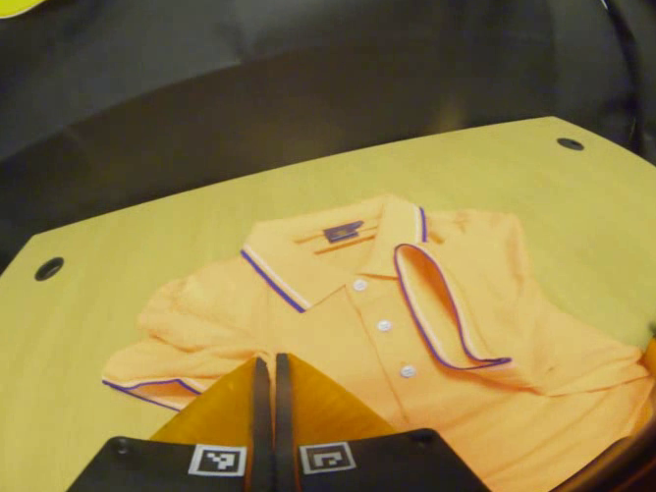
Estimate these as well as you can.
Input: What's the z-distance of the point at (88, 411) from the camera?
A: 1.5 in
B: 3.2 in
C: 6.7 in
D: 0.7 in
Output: C
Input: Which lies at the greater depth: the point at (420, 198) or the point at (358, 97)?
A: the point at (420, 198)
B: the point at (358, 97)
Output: B
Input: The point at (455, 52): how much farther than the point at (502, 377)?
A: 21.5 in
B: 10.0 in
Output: B
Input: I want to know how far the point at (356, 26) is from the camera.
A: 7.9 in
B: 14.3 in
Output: B
